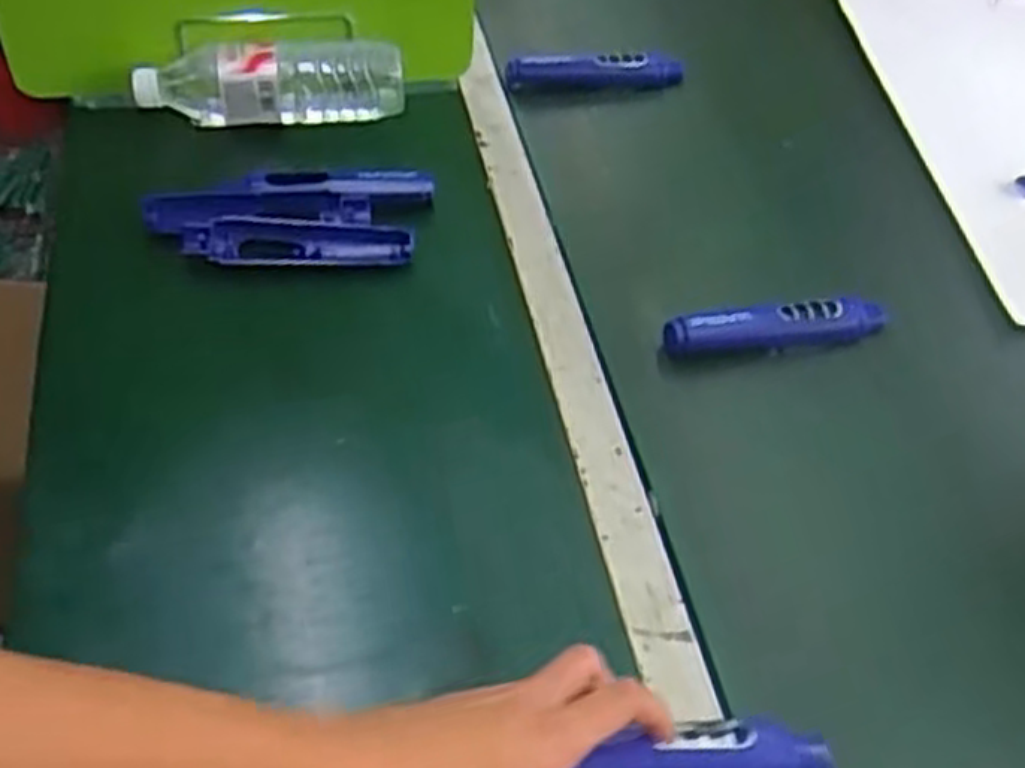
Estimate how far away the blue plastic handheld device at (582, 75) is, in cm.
103.0
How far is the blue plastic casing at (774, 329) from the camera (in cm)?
80.4
